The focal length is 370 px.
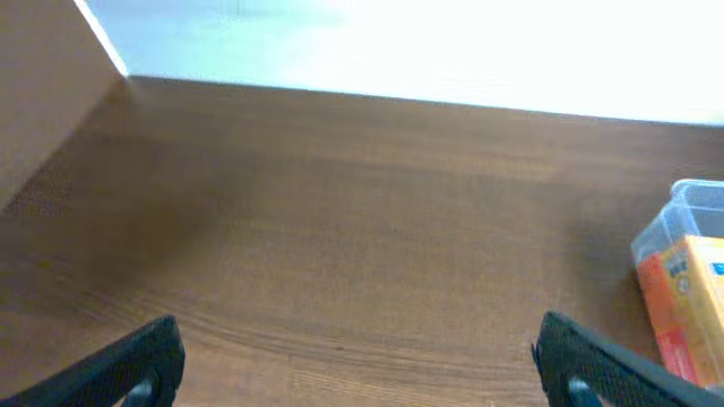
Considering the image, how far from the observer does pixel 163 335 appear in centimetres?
9.0

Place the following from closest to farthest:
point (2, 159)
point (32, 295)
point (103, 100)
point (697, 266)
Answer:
point (697, 266) → point (32, 295) → point (2, 159) → point (103, 100)

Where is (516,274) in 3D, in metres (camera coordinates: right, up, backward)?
(0.173, -0.079, -0.414)

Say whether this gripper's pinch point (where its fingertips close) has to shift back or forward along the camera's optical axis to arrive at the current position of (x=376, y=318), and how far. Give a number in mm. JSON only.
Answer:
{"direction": "forward", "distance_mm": 294}

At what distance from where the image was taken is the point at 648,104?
1.760 ft

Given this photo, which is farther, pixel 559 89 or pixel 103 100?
pixel 103 100

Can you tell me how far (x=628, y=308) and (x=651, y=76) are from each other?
1.085ft

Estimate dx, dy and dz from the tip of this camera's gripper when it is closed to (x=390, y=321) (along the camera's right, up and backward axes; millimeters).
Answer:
(30, -90, -291)

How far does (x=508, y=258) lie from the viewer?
427mm

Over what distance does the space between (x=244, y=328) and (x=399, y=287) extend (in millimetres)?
172

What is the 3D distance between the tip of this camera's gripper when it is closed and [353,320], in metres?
0.307

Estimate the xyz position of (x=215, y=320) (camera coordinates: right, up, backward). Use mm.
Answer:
(-160, -126, -395)

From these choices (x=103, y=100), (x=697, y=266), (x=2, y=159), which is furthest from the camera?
(x=103, y=100)

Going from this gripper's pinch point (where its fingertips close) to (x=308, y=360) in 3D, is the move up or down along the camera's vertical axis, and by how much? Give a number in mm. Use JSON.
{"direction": "down", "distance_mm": 122}

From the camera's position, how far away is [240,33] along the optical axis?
1.825ft

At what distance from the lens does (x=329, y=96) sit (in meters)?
0.623

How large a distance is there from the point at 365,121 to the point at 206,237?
29.2 cm

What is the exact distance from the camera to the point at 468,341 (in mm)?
369

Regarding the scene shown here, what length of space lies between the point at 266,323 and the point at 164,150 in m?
0.334

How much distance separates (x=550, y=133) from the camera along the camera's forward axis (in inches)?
21.69

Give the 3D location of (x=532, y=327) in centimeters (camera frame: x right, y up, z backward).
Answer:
(17.3, -12.7, -37.5)

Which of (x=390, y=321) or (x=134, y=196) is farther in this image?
(x=134, y=196)

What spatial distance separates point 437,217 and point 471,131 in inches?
6.83

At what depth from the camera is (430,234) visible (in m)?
0.451

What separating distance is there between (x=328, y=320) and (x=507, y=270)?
20.8cm

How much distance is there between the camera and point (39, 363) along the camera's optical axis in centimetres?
37.4

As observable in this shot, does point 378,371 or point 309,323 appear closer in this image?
point 378,371
